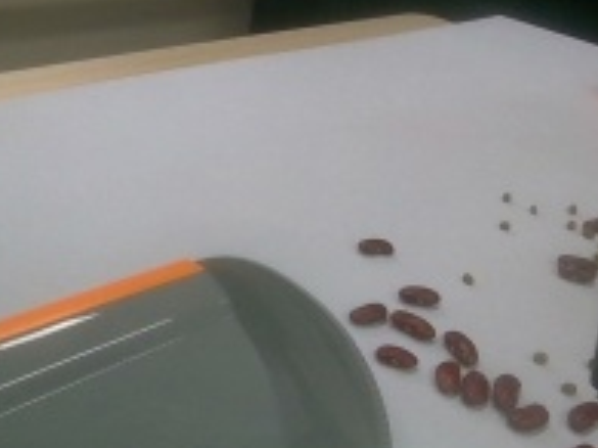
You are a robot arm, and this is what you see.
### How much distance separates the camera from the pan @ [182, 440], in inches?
That's 8 in.

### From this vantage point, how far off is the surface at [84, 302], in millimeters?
Looks like 237 mm.

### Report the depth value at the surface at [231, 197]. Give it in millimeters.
Roughly 331 mm.

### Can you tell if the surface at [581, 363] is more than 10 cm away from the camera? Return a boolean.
True

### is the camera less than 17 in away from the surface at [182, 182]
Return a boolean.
True

